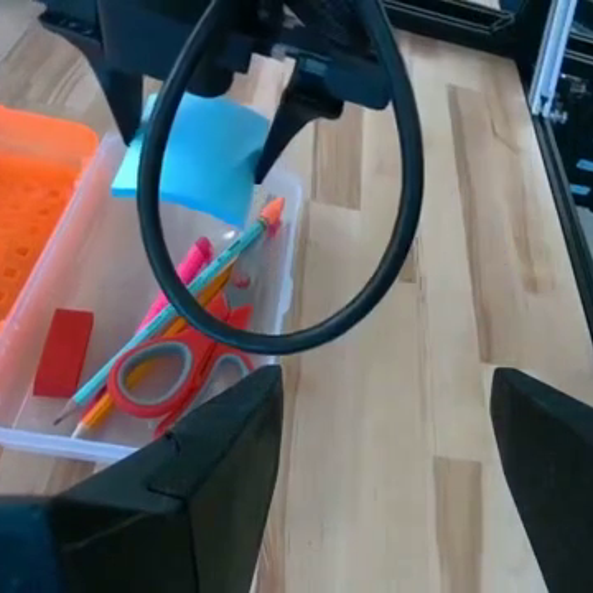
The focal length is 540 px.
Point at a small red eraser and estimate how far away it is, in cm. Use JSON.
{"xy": [66, 346], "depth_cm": 28.7}
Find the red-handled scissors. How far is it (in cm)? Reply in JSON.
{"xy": [205, 356], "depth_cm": 29.4}
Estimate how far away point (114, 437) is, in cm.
27.1
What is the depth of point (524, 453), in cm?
9.2
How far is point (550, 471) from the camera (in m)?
0.083
